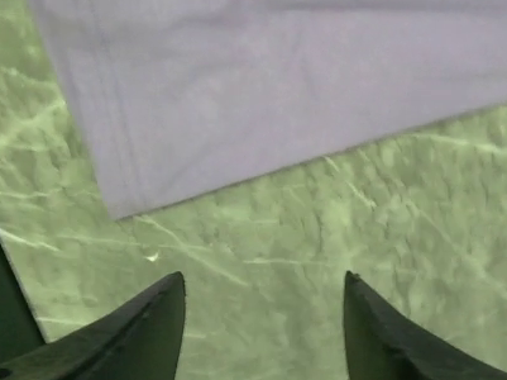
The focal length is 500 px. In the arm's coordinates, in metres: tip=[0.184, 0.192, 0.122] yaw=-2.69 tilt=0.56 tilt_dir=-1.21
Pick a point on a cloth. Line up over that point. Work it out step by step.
Cloth: pixel (225, 55)
Where the gripper would land: (258, 191)
Offset right in the picture: about -0.014 m
Offset up in the picture: about 0.067 m
Picture right, in the arm's axes = (cos(yaw), sin(yaw)) = (cos(-2.69), sin(-2.69)) = (-0.900, -0.436)
Picture up, in the arm's axes = (-sin(yaw), cos(yaw)) = (0.436, -0.900)
Move = offset right * picture right + offset up * picture up = -0.014 * (-0.900, -0.436) + 0.067 * (0.436, -0.900) = (0.042, -0.054) m
New position = tip + move = (0.184, 0.192) + (0.042, -0.054) = (0.226, 0.138) m
Length of the move = sqrt(0.042^2 + (-0.054)^2) = 0.068 m
Lined up before the move (within 0.02 m)? 0.068 >= 0.02, so no
